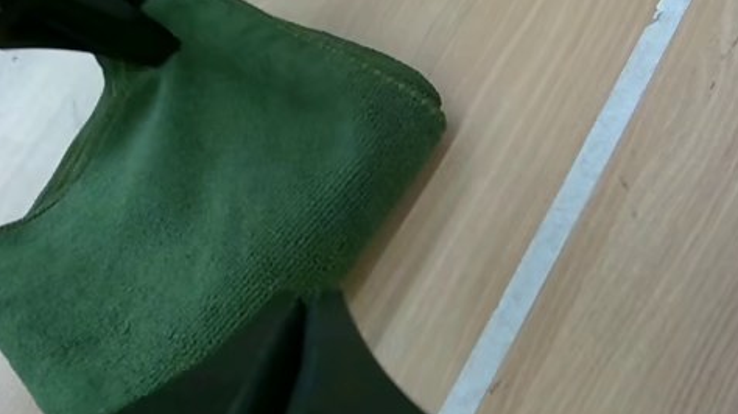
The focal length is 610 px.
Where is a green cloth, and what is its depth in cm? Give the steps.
Position in the image: (228, 178)
Edge pixels: (42, 406), (324, 34)
Apparent span = sqrt((324 - 42)^2 + (406 - 34)^2) = 467 px
Physical span ≈ 19.3 cm
Depth = focal length * physical span / apparent span = 610 * 19.3 / 467 = 25.2 cm
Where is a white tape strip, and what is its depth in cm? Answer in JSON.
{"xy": [484, 363], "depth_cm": 23.6}
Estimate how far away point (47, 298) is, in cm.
26.9
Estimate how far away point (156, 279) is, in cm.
25.2
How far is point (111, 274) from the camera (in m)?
0.264
